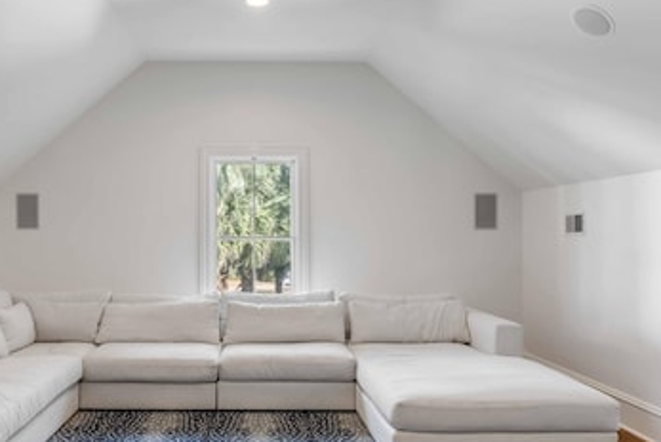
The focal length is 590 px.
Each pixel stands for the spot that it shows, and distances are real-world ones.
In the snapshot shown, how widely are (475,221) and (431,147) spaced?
0.78 meters

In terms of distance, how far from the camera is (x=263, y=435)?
3.60 meters

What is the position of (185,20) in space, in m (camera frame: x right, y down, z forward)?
(-1.04, -1.42, 4.11)

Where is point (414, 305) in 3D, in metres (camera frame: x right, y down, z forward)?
(0.64, 0.67, 4.77)

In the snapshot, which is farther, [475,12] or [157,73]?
[157,73]

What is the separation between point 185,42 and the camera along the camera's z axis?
463cm

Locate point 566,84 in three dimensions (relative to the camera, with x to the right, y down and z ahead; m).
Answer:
(1.32, -0.78, 3.55)

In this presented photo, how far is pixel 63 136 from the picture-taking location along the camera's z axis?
5.03 m

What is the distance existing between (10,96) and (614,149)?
155 inches

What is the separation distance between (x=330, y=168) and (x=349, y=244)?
705mm

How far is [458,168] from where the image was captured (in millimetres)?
5504

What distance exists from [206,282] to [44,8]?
8.88ft

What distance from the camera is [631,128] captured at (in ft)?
11.8

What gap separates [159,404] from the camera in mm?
3951

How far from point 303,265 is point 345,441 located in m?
1.99

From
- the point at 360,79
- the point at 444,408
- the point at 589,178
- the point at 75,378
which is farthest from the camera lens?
the point at 360,79

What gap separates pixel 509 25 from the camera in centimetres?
335

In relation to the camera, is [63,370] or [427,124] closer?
[63,370]

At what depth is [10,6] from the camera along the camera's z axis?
296 centimetres

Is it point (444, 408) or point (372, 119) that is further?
point (372, 119)

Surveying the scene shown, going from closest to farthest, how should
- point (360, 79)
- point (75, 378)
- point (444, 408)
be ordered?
point (444, 408), point (75, 378), point (360, 79)

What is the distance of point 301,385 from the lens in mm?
4060

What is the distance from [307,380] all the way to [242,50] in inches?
106
